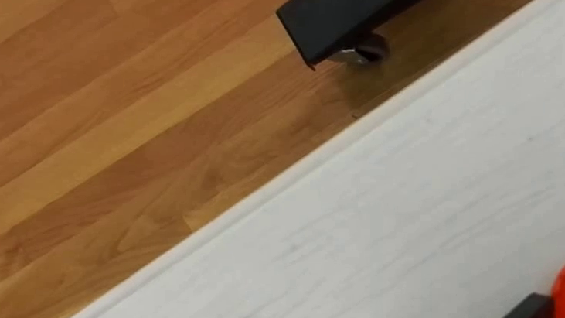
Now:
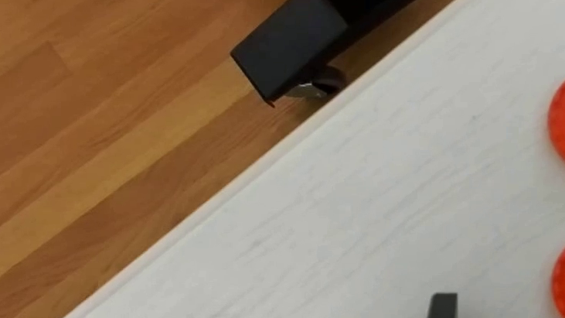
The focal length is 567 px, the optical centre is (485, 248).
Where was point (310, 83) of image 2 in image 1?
[352, 50]
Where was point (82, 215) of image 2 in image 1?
[119, 159]
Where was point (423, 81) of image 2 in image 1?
[481, 95]
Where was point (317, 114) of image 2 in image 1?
[366, 116]
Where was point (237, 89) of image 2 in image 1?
[280, 47]
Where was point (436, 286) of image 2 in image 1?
[472, 312]
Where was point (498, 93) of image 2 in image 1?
[559, 115]
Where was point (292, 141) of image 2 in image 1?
[339, 145]
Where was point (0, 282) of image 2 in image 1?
[36, 216]
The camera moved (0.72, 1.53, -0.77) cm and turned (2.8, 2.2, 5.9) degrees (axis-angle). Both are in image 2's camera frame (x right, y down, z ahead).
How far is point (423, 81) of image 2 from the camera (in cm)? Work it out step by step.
Same point in image 1: (481, 95)
Lens distortion: small
With the camera's turn undone = (481, 95) rotated by (-2.8, -2.2, -5.9) degrees = (445, 126)
Shift in y = 126 - 81 = 45 px
Pixels from centre = 126 - 248 = -122 px
Depth = (focal length * move down - pixels from centre * move ahead) / shift = (567 * 1.53 - (-122) * (-0.77)) / 45 = (867.51 - 93.94) / 45 = 773.57 / 45 = 17.2 cm
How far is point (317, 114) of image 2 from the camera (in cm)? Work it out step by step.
Same point in image 1: (366, 116)
Lens distortion: small
With the camera's turn undone = (366, 116) rotated by (-2.8, -2.2, -5.9) degrees = (333, 158)
Shift in y = 158 - 114 = 44 px
Pixels from centre = 158 - 248 = -90 px
Depth = (focal length * move down - pixels from centre * move ahead) / shift = (567 * 1.53 - (-90) * (-0.77)) / 44 = (867.51 - 69.3) / 44 = 798.21 / 44 = 18.1 cm
